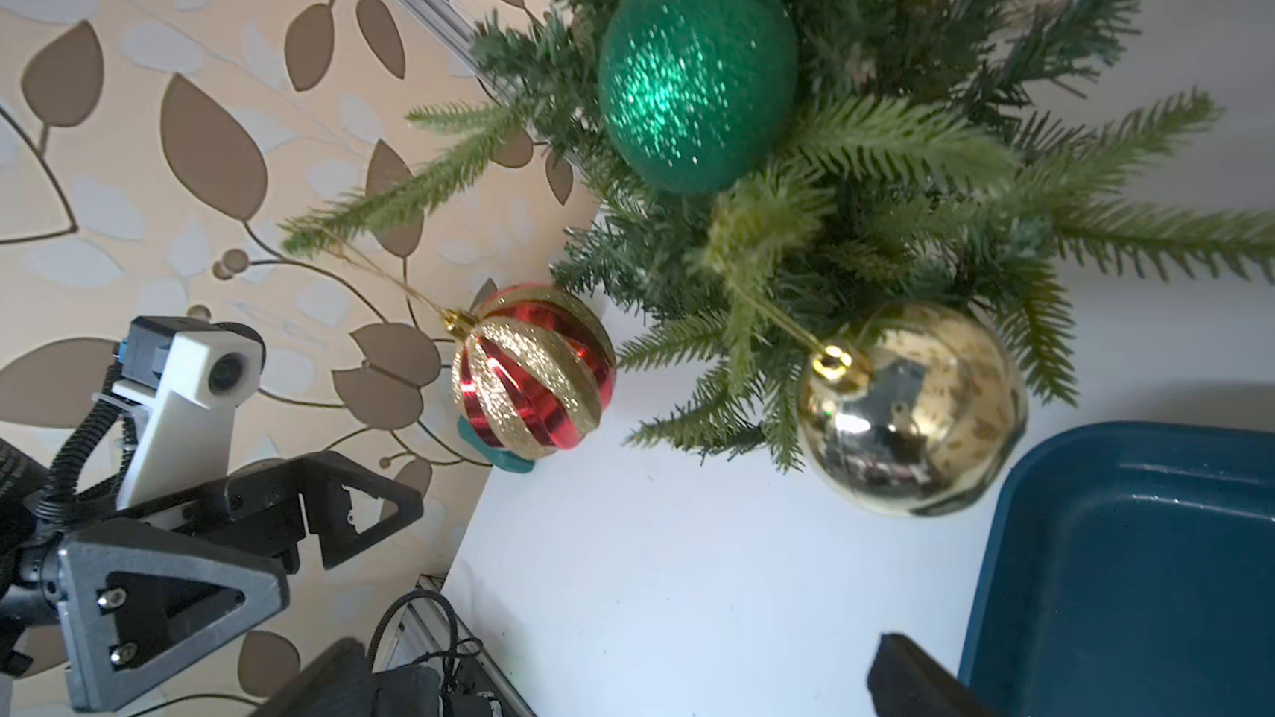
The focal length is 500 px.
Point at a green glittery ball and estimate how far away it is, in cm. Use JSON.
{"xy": [700, 43], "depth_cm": 12.9}
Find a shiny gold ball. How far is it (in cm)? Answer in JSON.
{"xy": [913, 387], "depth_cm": 12.7}
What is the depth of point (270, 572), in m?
0.209
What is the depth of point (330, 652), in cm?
8.9
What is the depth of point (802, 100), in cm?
15.8
